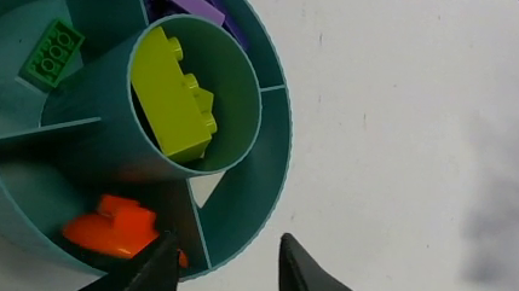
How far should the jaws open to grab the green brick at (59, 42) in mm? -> About 17 mm.
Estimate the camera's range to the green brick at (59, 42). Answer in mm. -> Its depth is about 232 mm.
